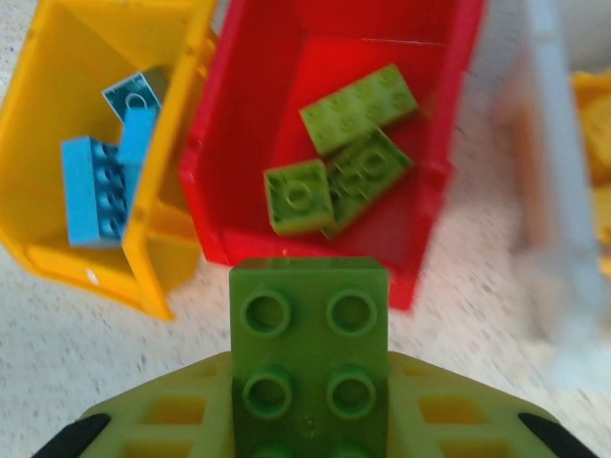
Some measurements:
- From the blurred white bin at pixel 560,217, how far is the green studded plastic brick at pixel 309,344?
(a) 6 cm
(b) 12 cm
- (b)
- Quick one: the green studded plastic brick at pixel 309,344 nearer the lens than the point at 504,212?
(a) Yes
(b) No
- (a)
- Determine whether the yellow-orange bin at pixel 50,110 is positioned at a distance of less than 20 cm from the camera.
(a) No
(b) Yes
- (a)
- Find the distance between the red plastic bin at pixel 442,169 and the camera.
(a) 4 cm
(b) 7 cm
(c) 2 cm
(d) 15 cm
- (d)
- Is the blurred white bin at pixel 560,217 nearer than 10 cm to the camera or not?
(a) No
(b) Yes
- (a)
- If you measured from the camera, how much farther would the point at 101,236 be than the point at 334,306?
(a) 15 cm
(b) 9 cm
- (a)
